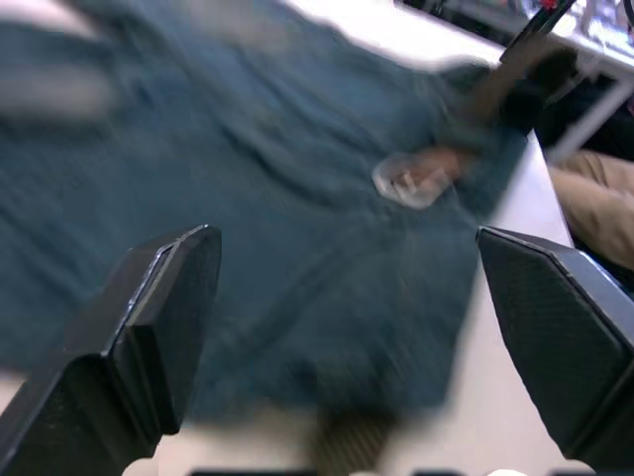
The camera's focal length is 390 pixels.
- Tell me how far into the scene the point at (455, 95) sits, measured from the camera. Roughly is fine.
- Somewhere near 48 cm.
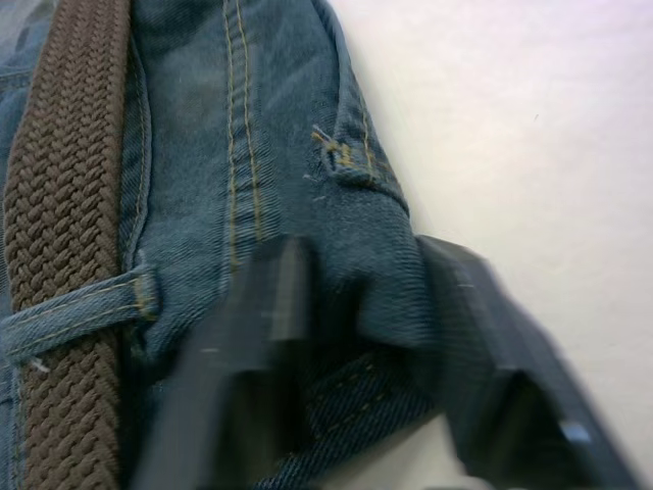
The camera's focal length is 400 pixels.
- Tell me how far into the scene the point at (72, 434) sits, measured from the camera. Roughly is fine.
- Somewhere near 8 cm.
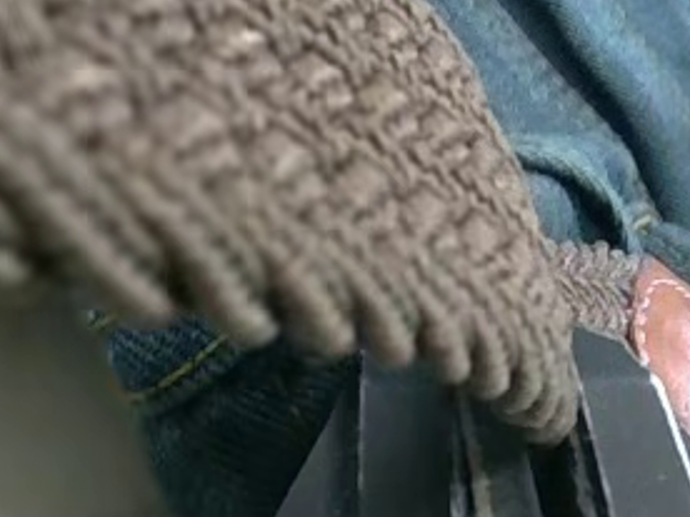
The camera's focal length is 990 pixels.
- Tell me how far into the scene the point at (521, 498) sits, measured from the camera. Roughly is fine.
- Somewhere near 7 cm.
